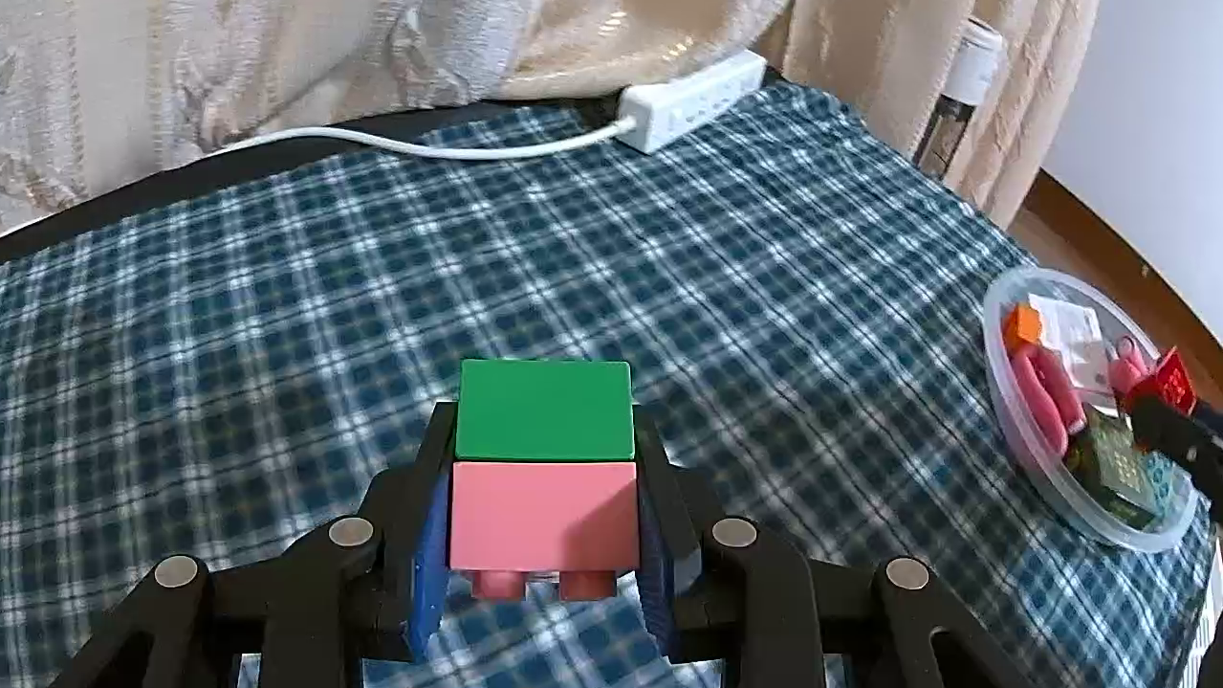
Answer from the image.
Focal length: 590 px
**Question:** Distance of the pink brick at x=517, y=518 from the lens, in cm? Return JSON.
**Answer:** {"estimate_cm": 9.1}

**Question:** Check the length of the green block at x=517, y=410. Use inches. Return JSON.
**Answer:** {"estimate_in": 1.2}

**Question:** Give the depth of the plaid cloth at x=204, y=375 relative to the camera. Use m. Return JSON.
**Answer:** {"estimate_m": 0.251}

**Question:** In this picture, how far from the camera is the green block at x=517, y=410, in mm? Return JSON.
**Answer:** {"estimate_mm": 101}

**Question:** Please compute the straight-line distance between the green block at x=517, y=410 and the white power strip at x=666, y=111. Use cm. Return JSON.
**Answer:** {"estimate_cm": 35.2}

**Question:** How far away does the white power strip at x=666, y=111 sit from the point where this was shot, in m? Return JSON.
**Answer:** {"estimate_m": 0.411}

